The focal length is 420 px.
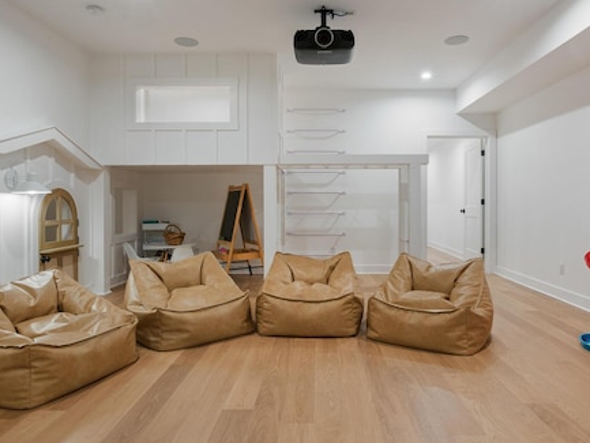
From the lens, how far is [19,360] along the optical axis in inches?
96.2

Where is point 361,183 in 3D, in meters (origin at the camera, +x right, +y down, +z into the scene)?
(1.09, -0.62, 6.66)

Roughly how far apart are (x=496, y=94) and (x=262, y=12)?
332 cm

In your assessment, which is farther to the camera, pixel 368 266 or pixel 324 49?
pixel 368 266

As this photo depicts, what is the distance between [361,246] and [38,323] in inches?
185

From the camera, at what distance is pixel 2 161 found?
12.8 feet

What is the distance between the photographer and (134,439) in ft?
7.01

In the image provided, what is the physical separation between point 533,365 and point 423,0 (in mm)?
3202

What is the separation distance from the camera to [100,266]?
17.7ft

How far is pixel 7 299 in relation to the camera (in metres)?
2.90

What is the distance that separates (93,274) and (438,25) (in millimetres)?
4973

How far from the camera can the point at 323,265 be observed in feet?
13.6

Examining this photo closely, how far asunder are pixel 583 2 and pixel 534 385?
3.08 metres

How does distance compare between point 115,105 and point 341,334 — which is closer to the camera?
point 341,334

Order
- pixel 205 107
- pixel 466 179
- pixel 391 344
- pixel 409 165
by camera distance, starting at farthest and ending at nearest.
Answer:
pixel 466 179 > pixel 205 107 > pixel 409 165 > pixel 391 344

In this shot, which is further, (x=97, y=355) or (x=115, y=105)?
(x=115, y=105)

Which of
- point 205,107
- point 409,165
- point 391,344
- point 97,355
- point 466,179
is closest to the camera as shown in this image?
point 97,355

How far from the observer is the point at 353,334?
3.57m

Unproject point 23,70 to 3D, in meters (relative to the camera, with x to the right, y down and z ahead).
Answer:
(-2.62, -1.48, 4.16)

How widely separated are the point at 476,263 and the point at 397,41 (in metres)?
2.70

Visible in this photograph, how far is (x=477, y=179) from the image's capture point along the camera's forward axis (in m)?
6.78

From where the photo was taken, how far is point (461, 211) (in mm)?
7853

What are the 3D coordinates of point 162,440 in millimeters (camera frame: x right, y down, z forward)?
(-631, 1055, 2119)
